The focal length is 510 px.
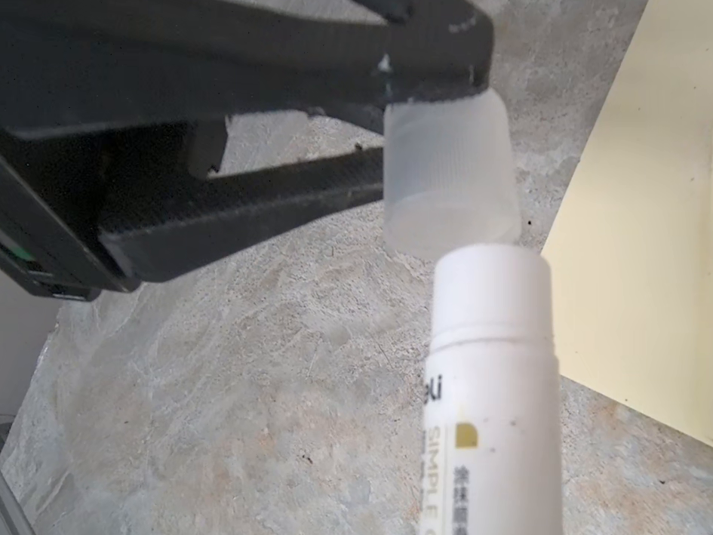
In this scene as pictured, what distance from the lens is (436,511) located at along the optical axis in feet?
0.242

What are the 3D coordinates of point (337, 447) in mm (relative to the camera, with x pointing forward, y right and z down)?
(274, -10, 92)

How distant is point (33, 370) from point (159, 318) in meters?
0.257

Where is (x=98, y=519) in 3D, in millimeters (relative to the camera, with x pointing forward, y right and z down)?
(404, -185, 176)

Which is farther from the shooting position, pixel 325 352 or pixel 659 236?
pixel 325 352

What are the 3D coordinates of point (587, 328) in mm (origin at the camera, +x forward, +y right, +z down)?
(199, 97, 24)

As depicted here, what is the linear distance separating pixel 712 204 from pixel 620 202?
0.122 ft

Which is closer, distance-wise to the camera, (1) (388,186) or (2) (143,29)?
(2) (143,29)

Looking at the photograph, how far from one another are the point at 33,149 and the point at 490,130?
3.07 inches

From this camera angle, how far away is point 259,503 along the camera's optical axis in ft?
0.984

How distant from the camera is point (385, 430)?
0.839 ft

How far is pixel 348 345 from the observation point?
0.292m

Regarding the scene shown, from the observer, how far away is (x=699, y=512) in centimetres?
14.9

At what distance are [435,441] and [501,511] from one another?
0.60 inches

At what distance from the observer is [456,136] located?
0.322 feet

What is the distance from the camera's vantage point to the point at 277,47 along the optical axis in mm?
87

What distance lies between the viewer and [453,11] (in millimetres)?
98

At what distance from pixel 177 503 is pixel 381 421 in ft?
0.562

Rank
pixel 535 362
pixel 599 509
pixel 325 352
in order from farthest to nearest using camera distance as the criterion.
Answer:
pixel 325 352, pixel 599 509, pixel 535 362

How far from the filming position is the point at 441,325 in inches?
3.41

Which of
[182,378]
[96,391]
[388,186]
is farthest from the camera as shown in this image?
[96,391]

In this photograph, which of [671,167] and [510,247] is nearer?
[510,247]

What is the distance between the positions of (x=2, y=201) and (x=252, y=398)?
241 mm
